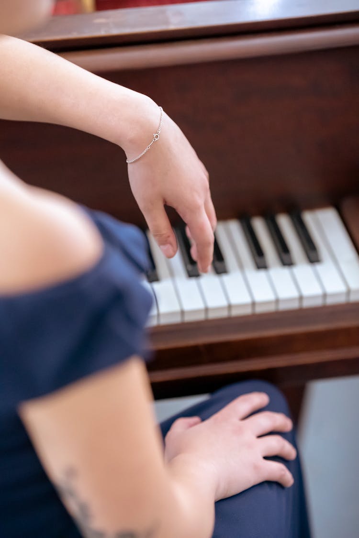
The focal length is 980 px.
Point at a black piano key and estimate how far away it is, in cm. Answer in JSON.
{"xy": [253, 242], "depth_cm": 102.3}
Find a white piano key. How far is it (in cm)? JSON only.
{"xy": [251, 270], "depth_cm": 99.8}
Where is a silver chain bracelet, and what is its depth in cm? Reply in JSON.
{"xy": [154, 140], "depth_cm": 83.3}
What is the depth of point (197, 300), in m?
0.966
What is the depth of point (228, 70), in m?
0.955
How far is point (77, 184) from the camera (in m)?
1.007
